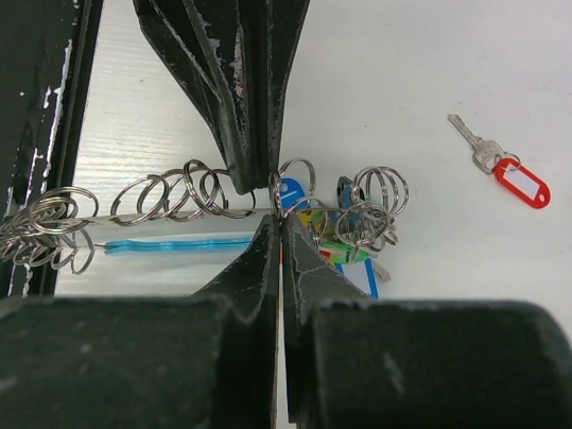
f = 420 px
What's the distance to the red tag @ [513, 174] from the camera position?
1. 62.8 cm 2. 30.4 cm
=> 2
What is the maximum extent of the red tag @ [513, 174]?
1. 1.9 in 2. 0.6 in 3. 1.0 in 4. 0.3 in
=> 1
